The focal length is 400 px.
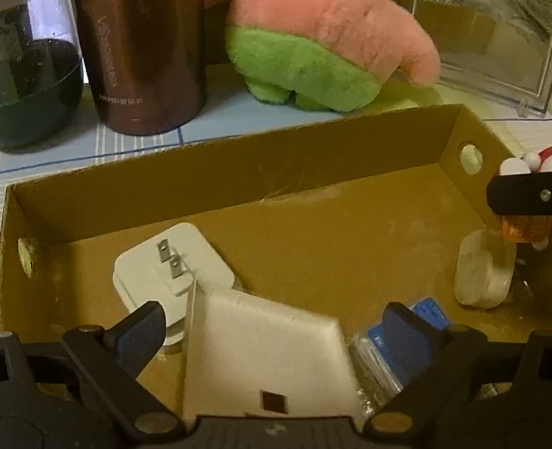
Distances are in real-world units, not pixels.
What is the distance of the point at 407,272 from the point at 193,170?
0.16 meters

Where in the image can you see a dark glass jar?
[14, 56]

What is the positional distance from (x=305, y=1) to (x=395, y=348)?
0.27m

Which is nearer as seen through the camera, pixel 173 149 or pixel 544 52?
pixel 173 149

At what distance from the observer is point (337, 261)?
263mm

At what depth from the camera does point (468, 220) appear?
29.6cm

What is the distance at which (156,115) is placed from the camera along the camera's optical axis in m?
0.33

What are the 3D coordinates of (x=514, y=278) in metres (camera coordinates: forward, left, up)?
(0.261, -0.177, -0.041)

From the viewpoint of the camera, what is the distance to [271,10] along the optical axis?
0.962 feet

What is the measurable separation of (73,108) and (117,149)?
0.07m

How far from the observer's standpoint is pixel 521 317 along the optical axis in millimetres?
241

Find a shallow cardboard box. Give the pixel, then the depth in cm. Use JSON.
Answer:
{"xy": [232, 169], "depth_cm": 25.8}

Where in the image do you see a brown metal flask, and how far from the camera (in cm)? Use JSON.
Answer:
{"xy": [140, 24], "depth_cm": 26.5}

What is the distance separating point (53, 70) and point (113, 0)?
0.09 m

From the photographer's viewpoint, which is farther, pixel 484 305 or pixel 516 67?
pixel 516 67

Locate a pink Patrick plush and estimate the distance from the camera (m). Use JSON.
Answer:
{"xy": [329, 7], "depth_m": 0.278}

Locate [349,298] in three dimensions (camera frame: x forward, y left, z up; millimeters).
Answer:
(247, -46, -46)

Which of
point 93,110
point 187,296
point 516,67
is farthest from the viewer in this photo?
point 516,67

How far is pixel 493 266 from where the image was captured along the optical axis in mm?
218

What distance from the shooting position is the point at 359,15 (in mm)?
285

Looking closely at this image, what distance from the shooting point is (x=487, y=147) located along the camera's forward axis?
27.6 centimetres

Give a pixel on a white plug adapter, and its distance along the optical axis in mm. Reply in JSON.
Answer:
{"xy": [173, 274], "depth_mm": 209}

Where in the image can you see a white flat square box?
[264, 358]
